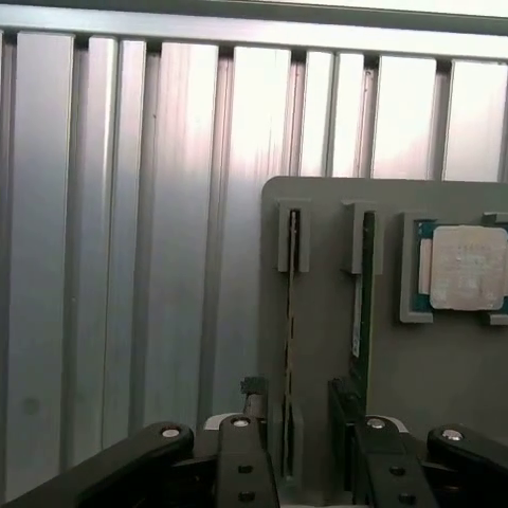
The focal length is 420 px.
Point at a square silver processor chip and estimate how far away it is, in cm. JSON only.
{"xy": [469, 253], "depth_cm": 21.1}
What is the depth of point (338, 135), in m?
0.230
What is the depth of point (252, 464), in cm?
8.5
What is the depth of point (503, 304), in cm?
21.5
